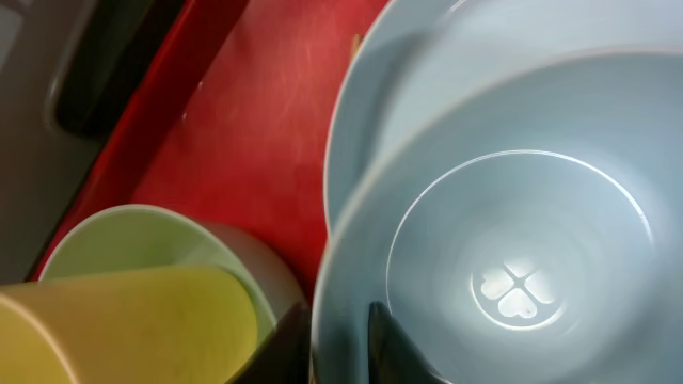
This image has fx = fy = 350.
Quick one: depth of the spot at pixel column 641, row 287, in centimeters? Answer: Close to 10.6 cm.
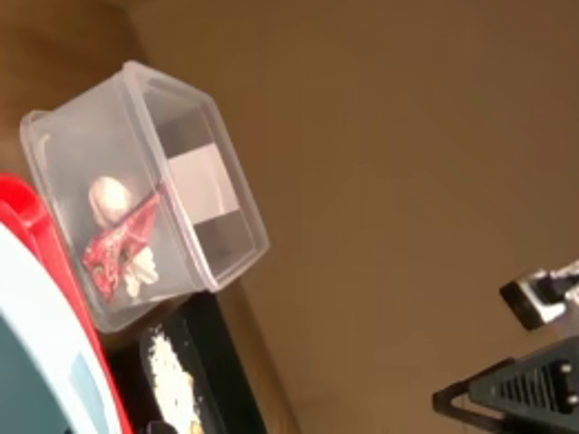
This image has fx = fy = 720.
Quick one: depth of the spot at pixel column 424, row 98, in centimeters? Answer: Close to 102.4 cm.
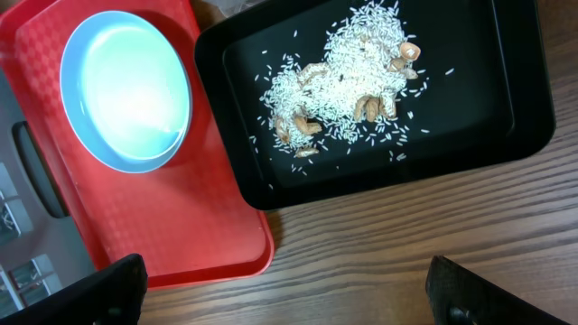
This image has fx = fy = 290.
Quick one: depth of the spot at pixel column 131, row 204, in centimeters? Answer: Close to 40.4 cm.
